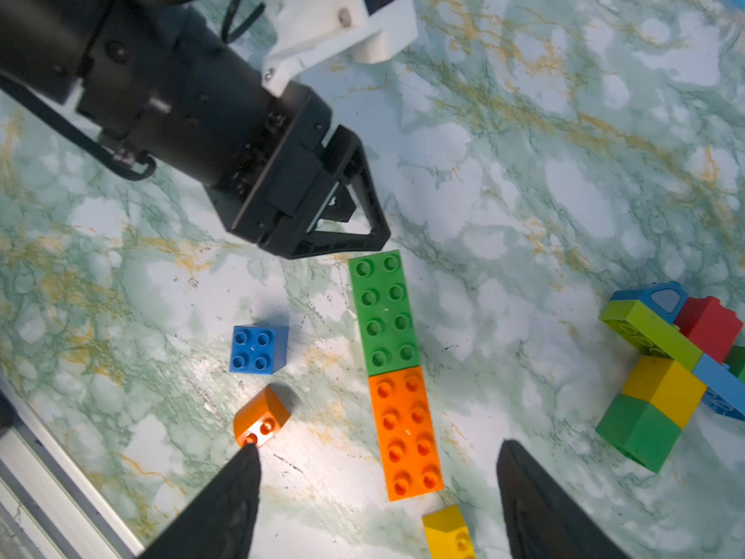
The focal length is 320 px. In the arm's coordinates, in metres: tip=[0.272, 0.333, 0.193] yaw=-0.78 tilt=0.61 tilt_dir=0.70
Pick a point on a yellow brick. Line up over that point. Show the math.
Yellow brick: pixel (447, 537)
Where the gripper would land: (359, 374)
Gap right in the image ≈ 0.065 m
Gap up in the image ≈ -0.107 m
Image right, in the arm's axes = (cos(yaw), sin(yaw)) = (cos(-0.78), sin(-0.78)) = (0.711, -0.703)
Image up, in the arm's axes = (-sin(yaw), cos(yaw)) = (0.703, 0.711)
Move = gap right × image right + gap up × image up = 0.065 × (0.711, -0.703) + (-0.107) × (0.703, 0.711) = (-0.029, -0.122) m
Target = tip + move = (0.272, 0.333) + (-0.029, -0.122) = (0.243, 0.211) m
Distance to move = √((-0.029)² + (-0.122)²) = 0.125 m
Already lined up (within 0.02 m)? 0.125 ≥ 0.02, so no
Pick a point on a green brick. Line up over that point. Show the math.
Green brick: pixel (383, 311)
Where the gripper would land: (359, 374)
Gap right in the image ≈ 0.012 m
Gap up in the image ≈ 0.045 m
Image right, in the arm's axes = (cos(yaw), sin(yaw)) = (cos(-0.78), sin(-0.78)) = (0.711, -0.703)
Image up, in the arm's axes = (-sin(yaw), cos(yaw)) = (0.703, 0.711)
Move = gap right × image right + gap up × image up = 0.012 × (0.711, -0.703) + 0.045 × (0.703, 0.711) = (0.040, 0.024) m
Target = tip + move = (0.272, 0.333) + (0.040, 0.024) = (0.312, 0.357) m
Distance to move = √(0.040² + 0.024²) = 0.047 m
Already lined up (within 0.02 m)? 0.047 ≥ 0.02, so no
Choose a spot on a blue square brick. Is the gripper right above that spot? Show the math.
Blue square brick: pixel (258, 349)
Where the gripper would land: (359, 374)
Gap right in the image ≈ -0.077 m
Gap up in the image ≈ 0.021 m
Image right, in the arm's axes = (cos(yaw), sin(yaw)) = (cos(-0.78), sin(-0.78)) = (0.711, -0.703)
Image up, in the arm's axes = (-sin(yaw), cos(yaw)) = (0.703, 0.711)
Move = gap right × image right + gap up × image up = -0.077 × (0.711, -0.703) + 0.021 × (0.703, 0.711) = (-0.040, 0.069) m
Target = tip + move = (0.272, 0.333) + (-0.040, 0.069) = (0.232, 0.402) m
Distance to move = √((-0.040)² + 0.069²) = 0.080 m
Lined up (within 0.02 m)? 0.080 ≥ 0.02, so no
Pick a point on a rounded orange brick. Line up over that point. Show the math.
Rounded orange brick: pixel (263, 417)
Where the gripper would land: (359, 374)
Gap right in the image ≈ -0.074 m
Gap up in the image ≈ -0.026 m
Image right, in the arm's axes = (cos(yaw), sin(yaw)) = (cos(-0.78), sin(-0.78)) = (0.711, -0.703)
Image up, in the arm's axes = (-sin(yaw), cos(yaw)) = (0.703, 0.711)
Move = gap right × image right + gap up × image up = -0.074 × (0.711, -0.703) + (-0.026) × (0.703, 0.711) = (-0.071, 0.034) m
Target = tip + move = (0.272, 0.333) + (-0.071, 0.034) = (0.201, 0.367) m
Distance to move = √((-0.071)² + 0.034²) = 0.079 m
Already lined up (within 0.02 m)? 0.079 ≥ 0.02, so no
